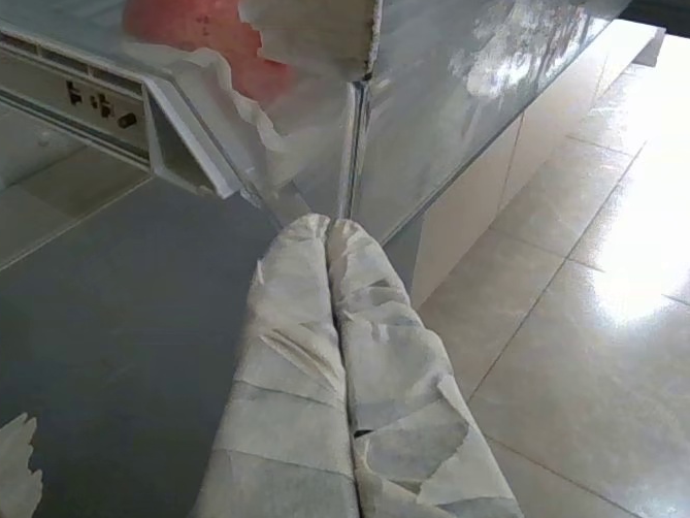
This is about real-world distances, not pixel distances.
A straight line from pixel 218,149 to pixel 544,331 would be 1.4 m long.
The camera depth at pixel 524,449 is 1.3 m.
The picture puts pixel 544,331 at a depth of 1.5 m.
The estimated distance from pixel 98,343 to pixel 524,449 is 1.0 m.
